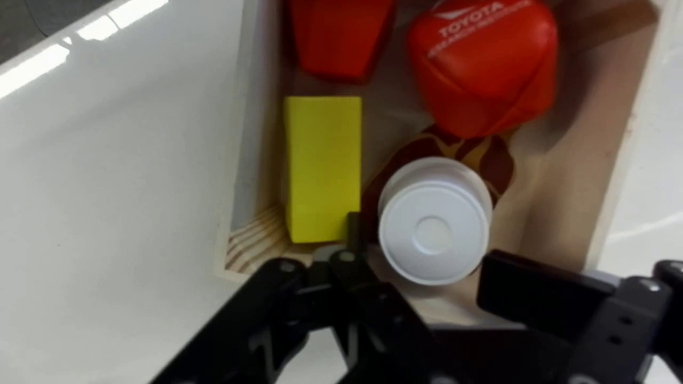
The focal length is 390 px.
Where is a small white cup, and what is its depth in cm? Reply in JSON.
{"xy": [435, 198], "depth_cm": 13.1}
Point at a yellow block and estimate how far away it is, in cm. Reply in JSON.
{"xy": [321, 118], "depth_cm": 15.4}
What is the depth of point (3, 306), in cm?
24.1
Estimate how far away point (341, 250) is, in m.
0.133
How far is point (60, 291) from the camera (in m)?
0.233
